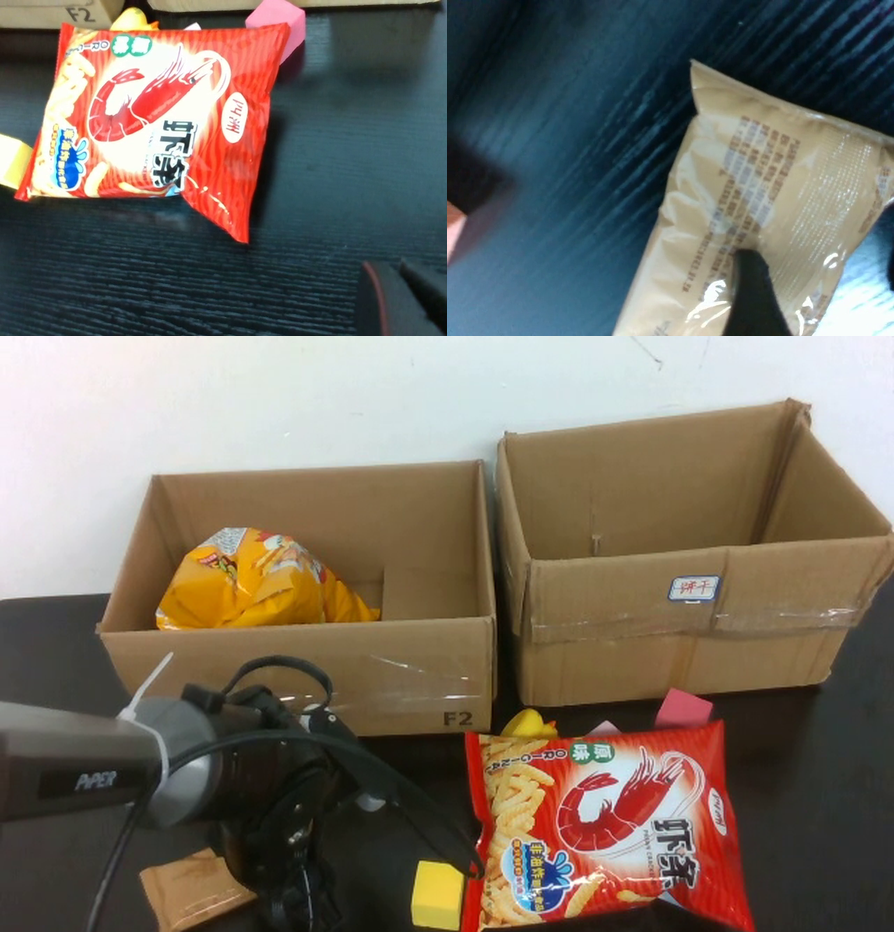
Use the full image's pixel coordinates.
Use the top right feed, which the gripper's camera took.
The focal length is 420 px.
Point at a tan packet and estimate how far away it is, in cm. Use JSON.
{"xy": [760, 196], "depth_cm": 11.1}
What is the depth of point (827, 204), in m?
0.109
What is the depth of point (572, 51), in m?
0.123
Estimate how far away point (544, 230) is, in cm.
14.7
